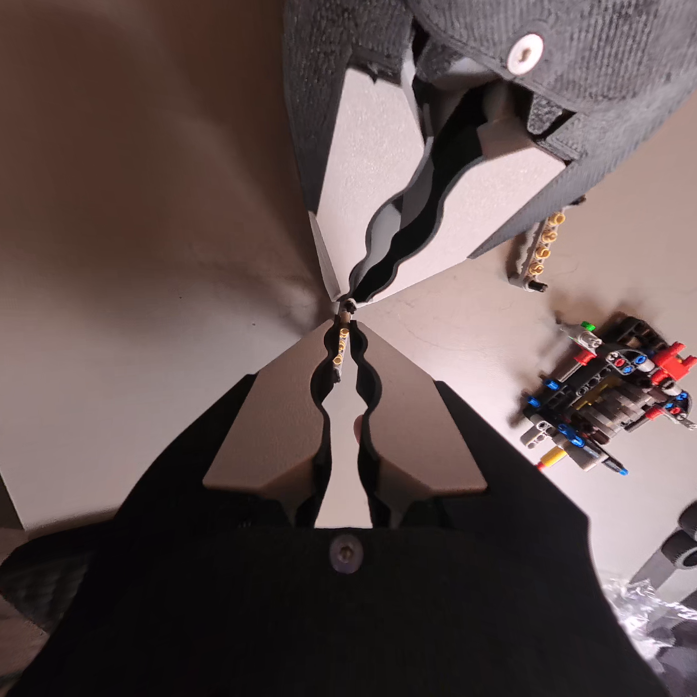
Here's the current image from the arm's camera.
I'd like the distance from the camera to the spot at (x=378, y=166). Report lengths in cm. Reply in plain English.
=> The spot at (x=378, y=166) appears at a camera distance of 8 cm.
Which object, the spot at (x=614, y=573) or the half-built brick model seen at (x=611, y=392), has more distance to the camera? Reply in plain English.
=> For the spot at (x=614, y=573) versus the half-built brick model seen at (x=611, y=392), the deeper object is the spot at (x=614, y=573).
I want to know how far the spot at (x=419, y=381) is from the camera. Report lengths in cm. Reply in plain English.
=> The spot at (x=419, y=381) is at a depth of 9 cm.
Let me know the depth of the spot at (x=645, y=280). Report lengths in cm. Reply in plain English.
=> The camera sees the spot at (x=645, y=280) at a depth of 17 cm.
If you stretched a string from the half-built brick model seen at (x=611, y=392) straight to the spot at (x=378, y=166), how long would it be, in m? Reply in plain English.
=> The vector from the half-built brick model seen at (x=611, y=392) to the spot at (x=378, y=166) has a length of 0.20 m.
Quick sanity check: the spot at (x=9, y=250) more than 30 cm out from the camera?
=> No
